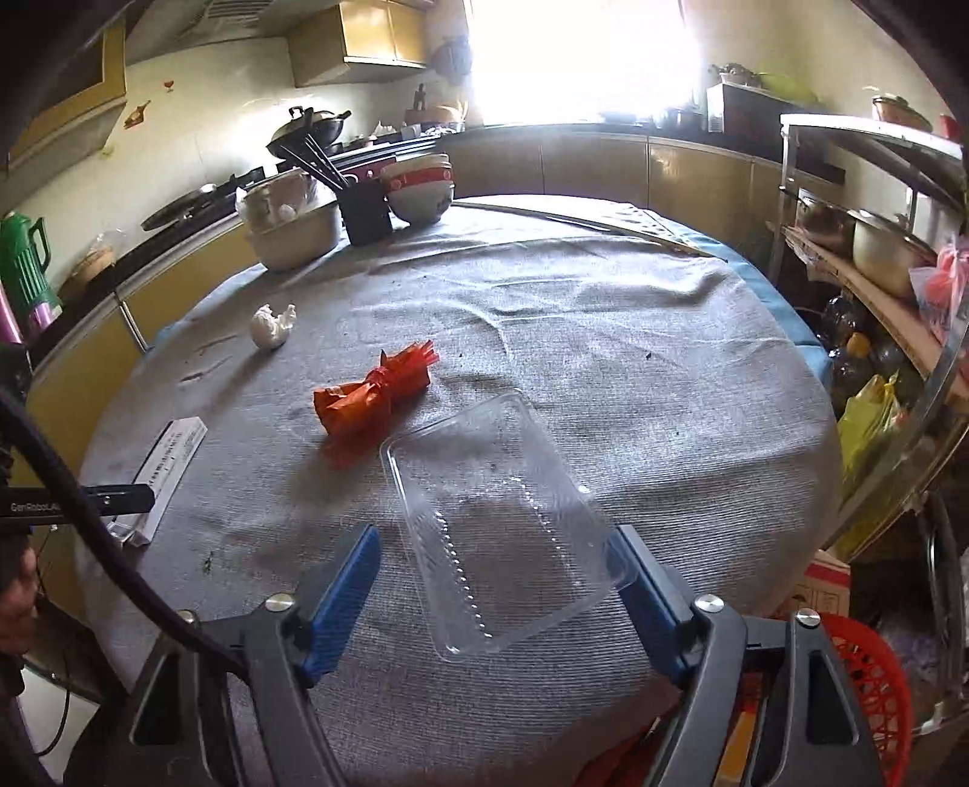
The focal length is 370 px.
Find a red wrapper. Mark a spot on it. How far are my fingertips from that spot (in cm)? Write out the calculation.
Where the fingertips would meet: pixel (493, 529), depth ≈ 12.9 cm
Red wrapper: pixel (351, 408), depth ≈ 18.3 cm
Forward = object depth − fingertip depth = 18.3 − 12.9 = 5.4 cm
Right of the fingertips ≈ -7.3 cm
Down from the fingertips ≈ -4.6 cm
Total distance = √(forward² + right² + down²) = √(5.4² + (-7.3)² + (-4.6)²) = 10.2 cm
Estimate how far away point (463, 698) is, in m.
0.102
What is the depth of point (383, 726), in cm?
9.5
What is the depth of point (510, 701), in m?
0.099
